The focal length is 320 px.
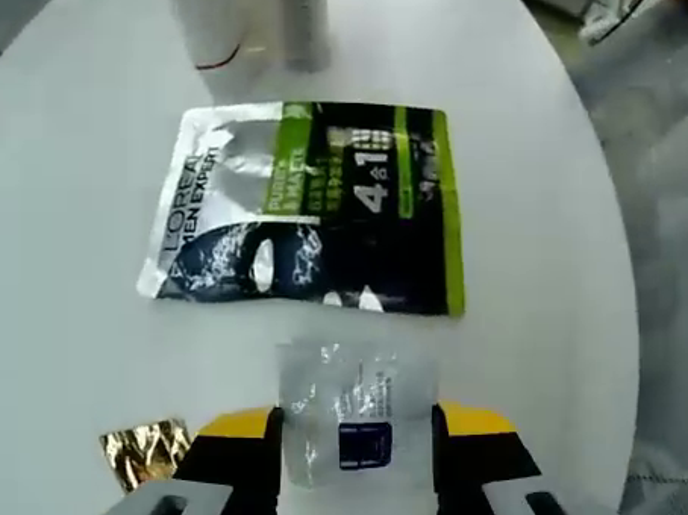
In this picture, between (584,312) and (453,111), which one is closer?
(584,312)

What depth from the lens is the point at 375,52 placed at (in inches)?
7.53

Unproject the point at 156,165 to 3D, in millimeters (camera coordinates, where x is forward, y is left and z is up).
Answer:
(163, 112, 56)

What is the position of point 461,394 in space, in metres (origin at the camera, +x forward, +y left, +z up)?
(0.129, -0.053, -0.062)

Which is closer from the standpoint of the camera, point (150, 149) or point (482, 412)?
point (482, 412)

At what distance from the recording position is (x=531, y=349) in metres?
0.14

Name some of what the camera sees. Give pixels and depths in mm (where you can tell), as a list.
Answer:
- small clear sachet (343, 406)
- crumpled gold foil packet (144, 450): 117 mm
- round white table (28, 202)

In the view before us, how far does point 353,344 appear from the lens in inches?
5.34

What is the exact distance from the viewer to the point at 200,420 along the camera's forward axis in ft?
0.41

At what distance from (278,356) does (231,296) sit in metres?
0.03

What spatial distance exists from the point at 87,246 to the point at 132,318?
0.205 feet

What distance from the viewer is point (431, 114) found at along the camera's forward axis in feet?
0.56

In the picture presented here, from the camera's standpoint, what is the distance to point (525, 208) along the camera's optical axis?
15.7 centimetres

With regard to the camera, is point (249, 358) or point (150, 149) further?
point (150, 149)

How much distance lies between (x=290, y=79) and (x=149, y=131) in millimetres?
99

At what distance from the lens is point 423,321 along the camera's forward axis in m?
0.14

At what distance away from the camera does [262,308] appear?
0.14m

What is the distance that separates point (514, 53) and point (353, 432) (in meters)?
0.29
